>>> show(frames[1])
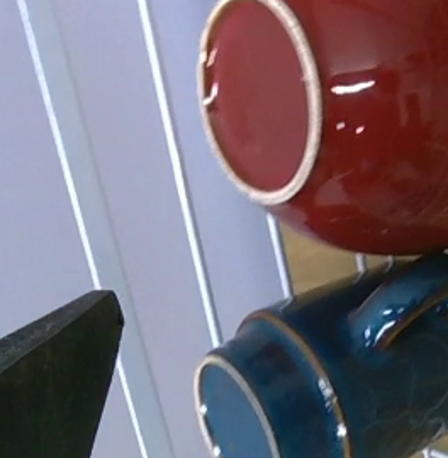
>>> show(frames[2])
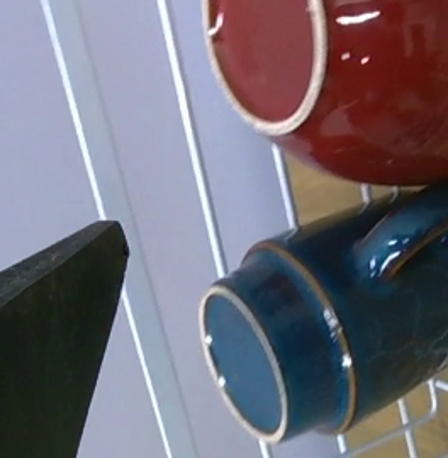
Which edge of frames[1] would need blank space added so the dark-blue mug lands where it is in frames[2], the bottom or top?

bottom

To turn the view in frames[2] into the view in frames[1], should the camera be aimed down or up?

up

